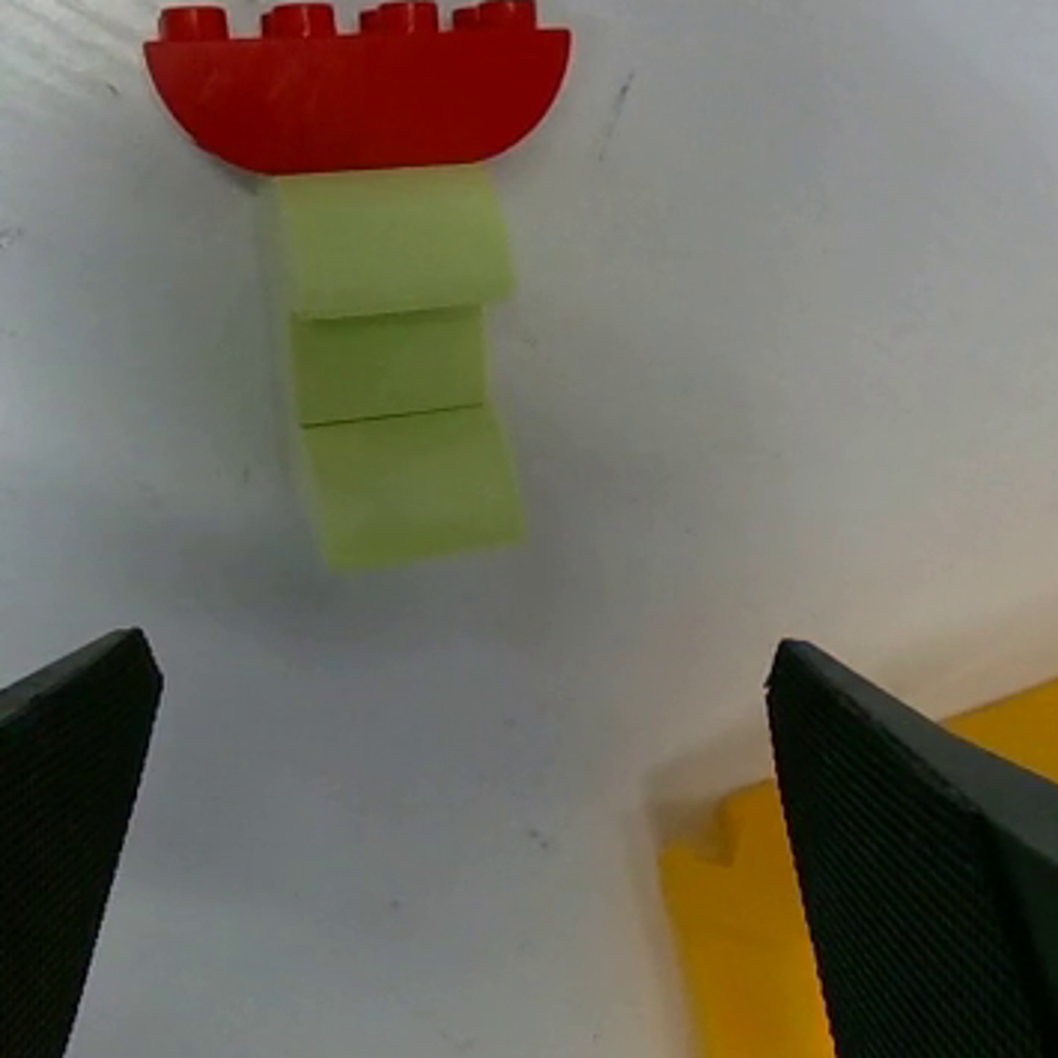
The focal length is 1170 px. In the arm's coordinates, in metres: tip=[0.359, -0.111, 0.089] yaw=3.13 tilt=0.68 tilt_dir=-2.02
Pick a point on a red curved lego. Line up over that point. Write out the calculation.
Red curved lego: at (409, 90)
Going straight down, the gripper lands at: (394, 570)
Error right in the image ~ 0.005 m
Error up in the image ~ 0.071 m
Image right, in the arm's axes = (cos(yaw), sin(yaw)) = (cos(3.13), sin(3.13)) = (-1.000, 0.012)
Image up, in the arm's axes = (-sin(yaw), cos(yaw)) = (-0.012, -1.000)
Move = error right * image right + error up * image up = 0.005 * (-1.000, 0.012) + 0.071 * (-0.012, -1.000) = (-0.006, -0.071) m
Target = tip + move = (0.359, -0.111) + (-0.006, -0.071) = (0.353, -0.182) m
Length of the move = sqrt((-0.006)**2 + (-0.071)**2) = 0.071 m
Lined up before the move (within 0.02 m)? 0.071 >= 0.02, so no
